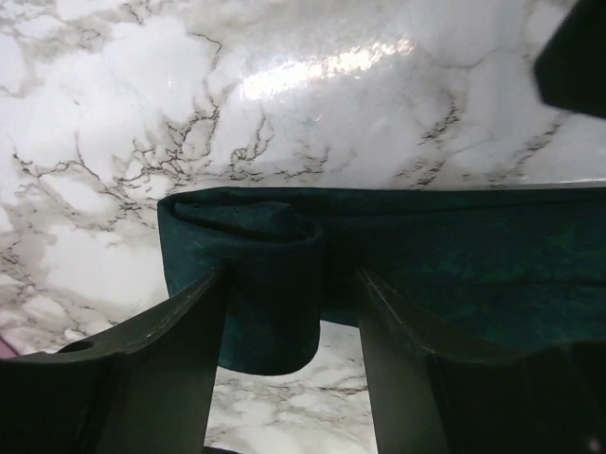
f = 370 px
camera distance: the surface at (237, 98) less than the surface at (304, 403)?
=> yes
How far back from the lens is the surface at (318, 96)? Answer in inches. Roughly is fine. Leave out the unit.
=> 6
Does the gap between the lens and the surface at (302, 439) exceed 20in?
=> no
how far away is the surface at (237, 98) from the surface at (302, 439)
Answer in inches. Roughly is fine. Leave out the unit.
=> 8
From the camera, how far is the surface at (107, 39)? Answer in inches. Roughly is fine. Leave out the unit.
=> 7
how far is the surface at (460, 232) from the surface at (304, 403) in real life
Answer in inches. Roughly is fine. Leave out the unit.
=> 6
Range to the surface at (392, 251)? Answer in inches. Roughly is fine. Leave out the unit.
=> 6
